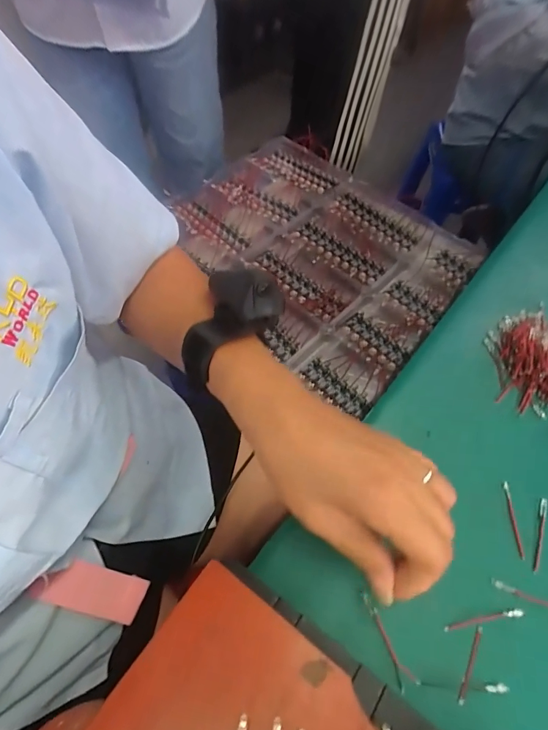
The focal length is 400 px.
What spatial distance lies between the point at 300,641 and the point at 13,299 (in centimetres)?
22.0

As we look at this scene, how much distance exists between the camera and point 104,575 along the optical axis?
0.980ft

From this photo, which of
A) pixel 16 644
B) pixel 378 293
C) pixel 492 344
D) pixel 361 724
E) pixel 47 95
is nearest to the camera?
pixel 361 724

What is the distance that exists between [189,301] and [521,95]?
77.1 centimetres

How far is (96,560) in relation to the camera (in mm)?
300

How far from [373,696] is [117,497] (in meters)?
0.224

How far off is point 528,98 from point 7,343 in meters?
0.912

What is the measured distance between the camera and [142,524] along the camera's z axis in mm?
344

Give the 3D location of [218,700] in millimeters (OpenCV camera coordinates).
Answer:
(-26, 160, 189)

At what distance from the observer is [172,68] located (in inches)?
30.69

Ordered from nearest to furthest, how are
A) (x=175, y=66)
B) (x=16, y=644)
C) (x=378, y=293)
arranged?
(x=16, y=644) → (x=378, y=293) → (x=175, y=66)

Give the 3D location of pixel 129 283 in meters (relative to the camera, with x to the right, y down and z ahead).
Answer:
(-0.111, -0.063, 0.306)

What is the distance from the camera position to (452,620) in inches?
9.26

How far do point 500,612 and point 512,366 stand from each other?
0.182 meters

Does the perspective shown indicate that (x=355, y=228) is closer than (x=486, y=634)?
No

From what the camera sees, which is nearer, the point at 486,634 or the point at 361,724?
the point at 361,724

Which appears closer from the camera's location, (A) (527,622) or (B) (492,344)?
(A) (527,622)

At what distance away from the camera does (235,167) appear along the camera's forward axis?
0.729 m

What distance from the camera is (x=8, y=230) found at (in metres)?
0.181

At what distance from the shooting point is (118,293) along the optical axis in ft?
0.992

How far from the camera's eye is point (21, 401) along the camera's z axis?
0.193 metres

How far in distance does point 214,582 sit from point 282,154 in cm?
74.1

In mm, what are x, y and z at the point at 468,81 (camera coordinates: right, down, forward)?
(374, -546, 762)
